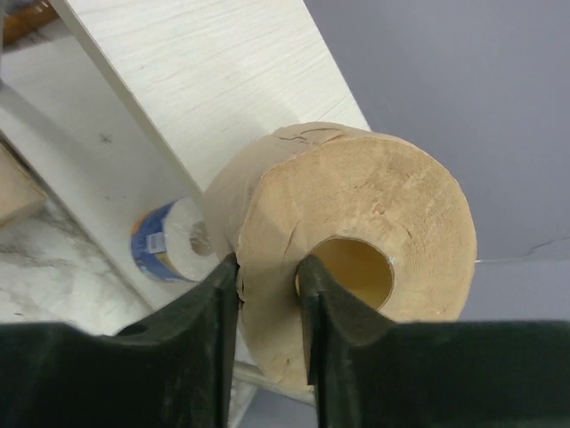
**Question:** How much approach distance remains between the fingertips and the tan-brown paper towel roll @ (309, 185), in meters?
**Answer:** About 0.010 m along the axis.

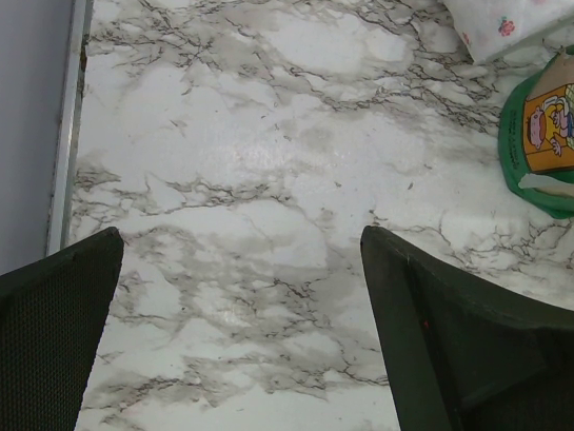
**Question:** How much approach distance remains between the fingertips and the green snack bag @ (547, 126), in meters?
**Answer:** About 0.101 m along the axis.

